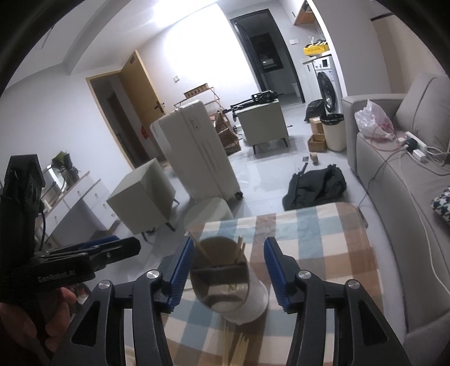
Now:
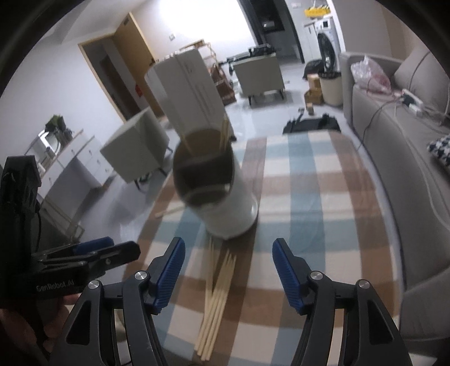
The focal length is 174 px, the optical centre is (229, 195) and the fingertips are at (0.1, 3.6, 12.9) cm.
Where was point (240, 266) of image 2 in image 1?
[252, 347]
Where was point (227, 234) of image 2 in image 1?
[240, 322]
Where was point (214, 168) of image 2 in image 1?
[228, 273]
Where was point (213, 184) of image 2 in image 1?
[228, 284]
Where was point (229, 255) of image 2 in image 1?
[242, 338]
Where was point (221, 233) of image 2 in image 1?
[235, 320]
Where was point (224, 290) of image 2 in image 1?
[238, 365]
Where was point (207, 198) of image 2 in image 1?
[222, 298]
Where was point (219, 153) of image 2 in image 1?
[234, 264]
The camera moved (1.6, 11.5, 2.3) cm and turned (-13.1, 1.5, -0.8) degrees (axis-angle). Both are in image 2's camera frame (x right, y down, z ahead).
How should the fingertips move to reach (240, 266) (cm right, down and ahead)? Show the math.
In image 1: (252, 347)
Lens distortion: too large to triangulate
Estimated depth ≈ 28.5 cm
Right of the camera ≈ 1.9 cm
Down from the camera ≈ 12.4 cm
From the fingertips = (right, down, depth) - fingertips = (1.9, 12.4, 28.5) - (0.1, 3.6, 12.9) = (1.8, 8.8, 15.6) cm
Between the fingers? no
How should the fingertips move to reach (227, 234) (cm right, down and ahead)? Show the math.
In image 1: (240, 322)
Lens distortion: too large to triangulate
Estimated depth ≈ 31.2 cm
Right of the camera ≈ -0.4 cm
Down from the camera ≈ 7.2 cm
From the fingertips = (right, down, depth) - fingertips = (-0.4, 7.2, 31.2) - (0.1, 3.6, 12.9) = (-0.5, 3.6, 18.3) cm
Between the fingers? no
